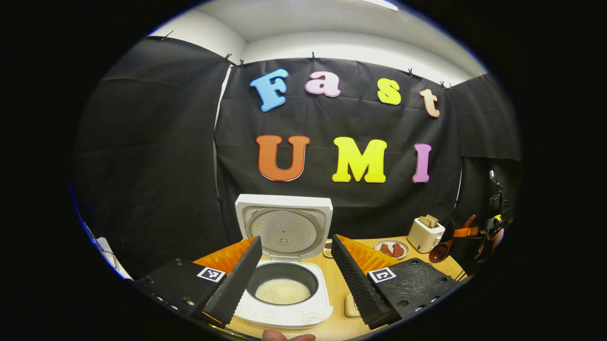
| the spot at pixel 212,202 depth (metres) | 0.815 |
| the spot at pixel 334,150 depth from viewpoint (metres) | 0.847 |
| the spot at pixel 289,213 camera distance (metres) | 0.333 |
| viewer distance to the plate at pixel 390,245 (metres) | 0.588 |
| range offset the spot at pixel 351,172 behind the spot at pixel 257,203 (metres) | 0.523 |
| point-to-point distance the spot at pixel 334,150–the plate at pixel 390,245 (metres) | 0.672 |
